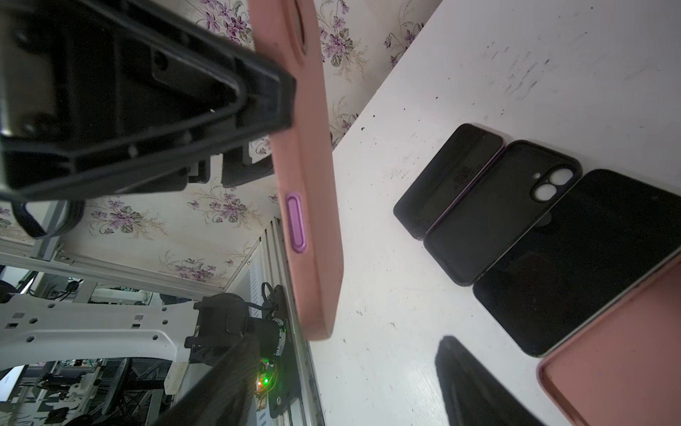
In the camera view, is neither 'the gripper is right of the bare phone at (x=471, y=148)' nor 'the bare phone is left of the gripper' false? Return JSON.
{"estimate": "no"}
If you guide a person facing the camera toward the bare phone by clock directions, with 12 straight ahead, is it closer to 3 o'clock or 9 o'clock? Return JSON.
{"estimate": "9 o'clock"}
